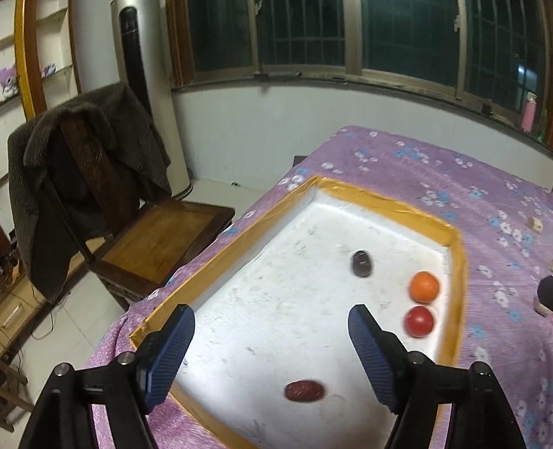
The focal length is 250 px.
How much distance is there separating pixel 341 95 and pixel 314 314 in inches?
49.90

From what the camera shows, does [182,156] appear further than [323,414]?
Yes

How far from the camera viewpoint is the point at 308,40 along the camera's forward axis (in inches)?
48.40

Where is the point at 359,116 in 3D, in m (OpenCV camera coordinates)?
(0.439, -0.580, 1.193)

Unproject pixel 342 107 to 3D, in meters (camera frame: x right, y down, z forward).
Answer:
(0.355, -0.631, 1.207)

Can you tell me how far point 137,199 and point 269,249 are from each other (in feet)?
2.566

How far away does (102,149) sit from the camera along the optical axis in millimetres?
630

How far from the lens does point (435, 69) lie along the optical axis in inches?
36.82

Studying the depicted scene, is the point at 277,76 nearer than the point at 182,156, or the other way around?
the point at 277,76

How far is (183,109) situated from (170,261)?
1480 millimetres

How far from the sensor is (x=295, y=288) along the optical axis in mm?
235

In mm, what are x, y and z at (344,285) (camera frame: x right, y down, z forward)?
(68, 60, 237)

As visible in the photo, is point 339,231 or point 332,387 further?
point 339,231

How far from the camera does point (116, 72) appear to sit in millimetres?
1187

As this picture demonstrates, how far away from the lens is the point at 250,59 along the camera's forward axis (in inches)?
53.68

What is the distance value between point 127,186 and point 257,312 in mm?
787

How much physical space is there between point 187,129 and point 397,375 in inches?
79.92

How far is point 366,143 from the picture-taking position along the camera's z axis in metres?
0.563

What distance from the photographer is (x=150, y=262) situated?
2.132 feet

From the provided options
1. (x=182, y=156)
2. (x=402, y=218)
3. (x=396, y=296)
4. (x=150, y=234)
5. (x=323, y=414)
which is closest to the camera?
(x=323, y=414)

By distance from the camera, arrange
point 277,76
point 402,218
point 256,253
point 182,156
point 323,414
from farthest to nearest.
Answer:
point 182,156 → point 277,76 → point 402,218 → point 256,253 → point 323,414

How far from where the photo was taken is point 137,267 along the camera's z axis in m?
0.633

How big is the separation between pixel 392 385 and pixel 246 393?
0.135 m
